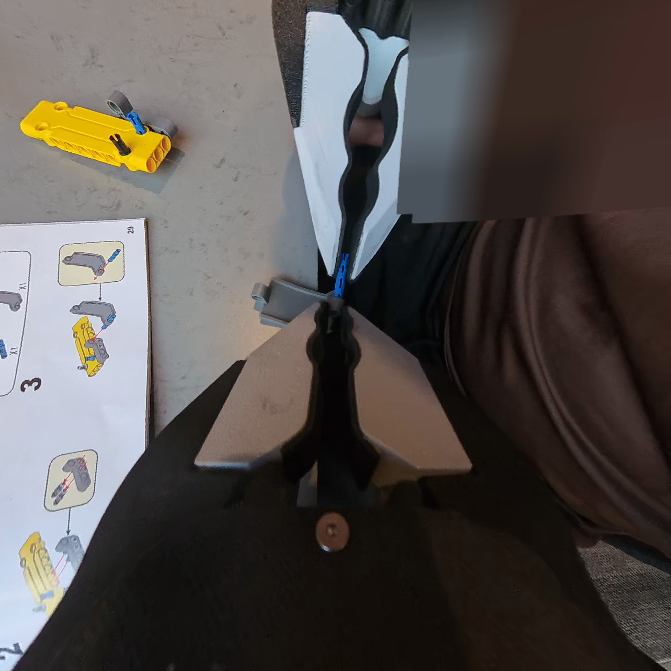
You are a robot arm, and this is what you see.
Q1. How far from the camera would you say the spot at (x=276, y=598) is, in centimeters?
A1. 4.2 centimeters

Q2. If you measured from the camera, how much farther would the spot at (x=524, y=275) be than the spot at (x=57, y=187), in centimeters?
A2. 5.4 centimeters

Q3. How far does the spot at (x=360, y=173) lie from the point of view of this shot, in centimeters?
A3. 19.2 centimeters

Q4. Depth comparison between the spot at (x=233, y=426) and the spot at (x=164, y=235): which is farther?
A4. the spot at (x=164, y=235)

